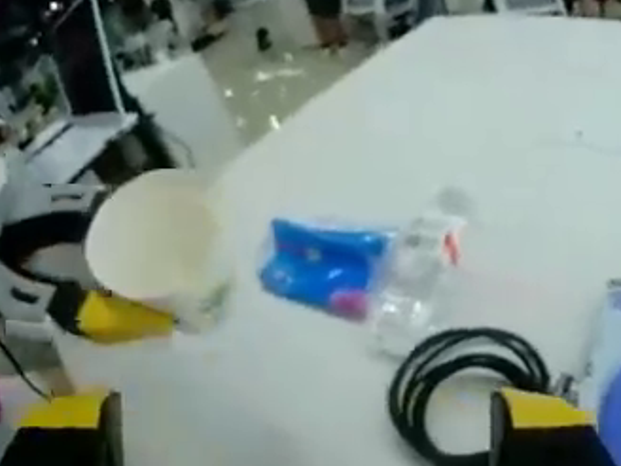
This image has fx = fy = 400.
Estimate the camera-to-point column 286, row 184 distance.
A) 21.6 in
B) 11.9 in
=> A) 21.6 in
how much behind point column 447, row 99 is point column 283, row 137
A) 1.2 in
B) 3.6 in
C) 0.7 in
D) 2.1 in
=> B) 3.6 in
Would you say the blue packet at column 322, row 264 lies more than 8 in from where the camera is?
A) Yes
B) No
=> A) Yes
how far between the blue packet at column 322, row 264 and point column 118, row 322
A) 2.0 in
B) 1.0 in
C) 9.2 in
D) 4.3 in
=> C) 9.2 in
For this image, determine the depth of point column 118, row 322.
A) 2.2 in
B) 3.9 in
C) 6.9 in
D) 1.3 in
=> C) 6.9 in
